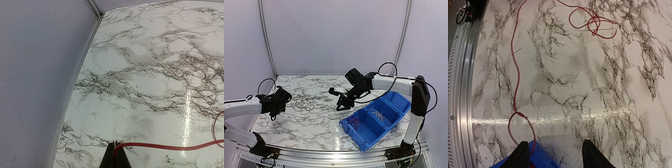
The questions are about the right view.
what depth is the blue bin at [545, 163] at
Give it in metres. Tell me briefly.
=> Roughly 0.151 m.
Estimate how far from the lens pixel [466, 121] is. Give it in metres. Tell me briefly.
=> Depth: 0.236 m.
Please tell me whether pixel [659, 97] or pixel [491, 3] is farther from the camera. Tell me briefly.
=> Pixel [491, 3] is further away.
the depth at pixel [498, 128], in metres? Tell me briefly.
=> Approximately 0.223 m.
If I'm looking through this camera, how far away is pixel [618, 79], in metres? Tell me briefly.
=> Around 0.217 m.
